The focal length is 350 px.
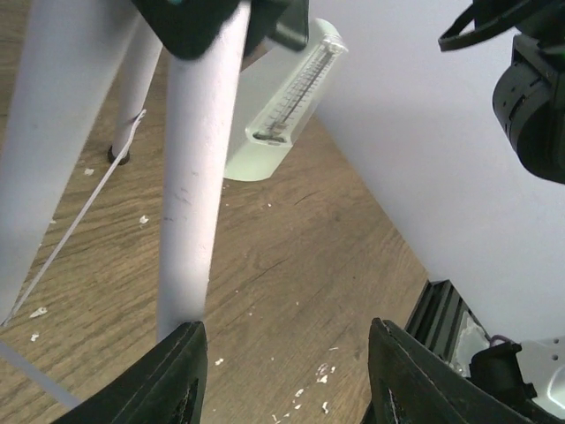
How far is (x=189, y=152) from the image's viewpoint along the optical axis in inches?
3.26

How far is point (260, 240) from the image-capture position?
0.423 meters

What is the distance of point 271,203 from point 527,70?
0.323 meters

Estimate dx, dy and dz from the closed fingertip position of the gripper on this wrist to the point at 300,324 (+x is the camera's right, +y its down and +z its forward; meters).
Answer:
(0.016, 0.091, 0.302)

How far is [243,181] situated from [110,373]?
27.0cm

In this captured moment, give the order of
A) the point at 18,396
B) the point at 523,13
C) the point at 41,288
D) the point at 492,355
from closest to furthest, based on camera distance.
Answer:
the point at 523,13
the point at 18,396
the point at 41,288
the point at 492,355

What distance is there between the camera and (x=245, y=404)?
30.7 cm

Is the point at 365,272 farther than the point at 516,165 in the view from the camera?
No

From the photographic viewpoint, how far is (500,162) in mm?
605

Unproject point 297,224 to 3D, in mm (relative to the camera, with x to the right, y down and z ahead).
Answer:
(17, 14, 486)

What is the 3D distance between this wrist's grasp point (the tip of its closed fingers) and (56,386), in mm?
220

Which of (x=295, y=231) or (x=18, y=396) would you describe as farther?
(x=295, y=231)

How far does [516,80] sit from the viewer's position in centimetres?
20.8

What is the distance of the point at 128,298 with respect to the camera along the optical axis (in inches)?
11.36

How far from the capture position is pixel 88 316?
0.263m

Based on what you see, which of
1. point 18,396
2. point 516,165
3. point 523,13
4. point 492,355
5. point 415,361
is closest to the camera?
point 415,361

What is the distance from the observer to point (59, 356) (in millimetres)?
239

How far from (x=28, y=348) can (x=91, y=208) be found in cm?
12.2

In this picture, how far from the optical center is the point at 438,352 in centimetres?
54.9

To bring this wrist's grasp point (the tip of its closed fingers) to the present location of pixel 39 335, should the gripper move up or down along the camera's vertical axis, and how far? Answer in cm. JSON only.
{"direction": "down", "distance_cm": 4.9}

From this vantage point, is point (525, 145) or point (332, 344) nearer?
point (525, 145)

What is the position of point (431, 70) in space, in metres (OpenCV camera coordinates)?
(0.262, -0.261, 0.620)

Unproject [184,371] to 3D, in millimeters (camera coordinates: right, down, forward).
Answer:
(-22, 34, 75)

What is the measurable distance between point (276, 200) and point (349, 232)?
0.147 metres

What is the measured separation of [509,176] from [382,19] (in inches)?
14.42

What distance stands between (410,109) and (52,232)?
611 millimetres

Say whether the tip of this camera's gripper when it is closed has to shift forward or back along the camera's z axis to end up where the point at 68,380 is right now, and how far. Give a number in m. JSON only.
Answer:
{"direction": "forward", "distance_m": 0.140}
